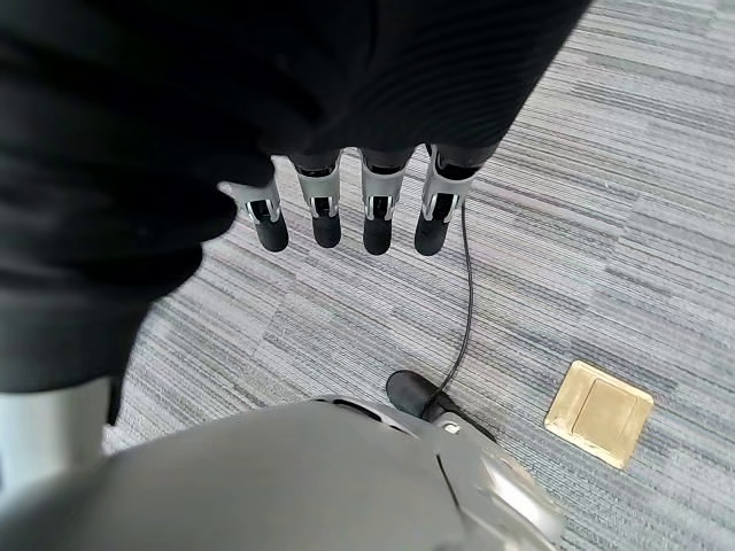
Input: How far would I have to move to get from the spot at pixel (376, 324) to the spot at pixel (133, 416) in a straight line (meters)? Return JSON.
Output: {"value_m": 0.499}
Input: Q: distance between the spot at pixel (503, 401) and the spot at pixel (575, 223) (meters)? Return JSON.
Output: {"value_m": 0.299}
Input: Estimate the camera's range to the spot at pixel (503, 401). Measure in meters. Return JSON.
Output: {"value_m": 0.548}
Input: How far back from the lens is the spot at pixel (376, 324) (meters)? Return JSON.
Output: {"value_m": 0.604}
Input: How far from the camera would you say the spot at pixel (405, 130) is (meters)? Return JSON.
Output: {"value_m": 0.088}
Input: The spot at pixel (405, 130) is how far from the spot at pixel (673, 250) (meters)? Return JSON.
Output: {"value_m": 0.634}
